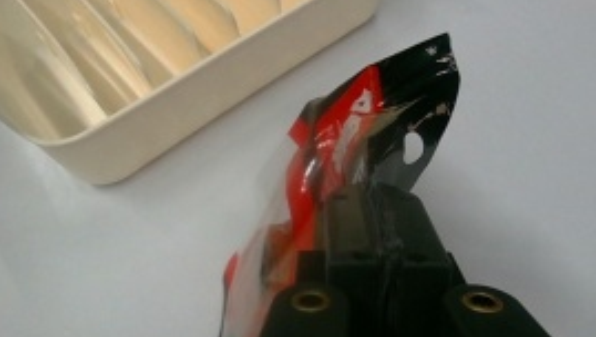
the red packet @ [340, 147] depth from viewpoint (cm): 13.2
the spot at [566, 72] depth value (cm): 28.0
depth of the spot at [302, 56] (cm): 29.4
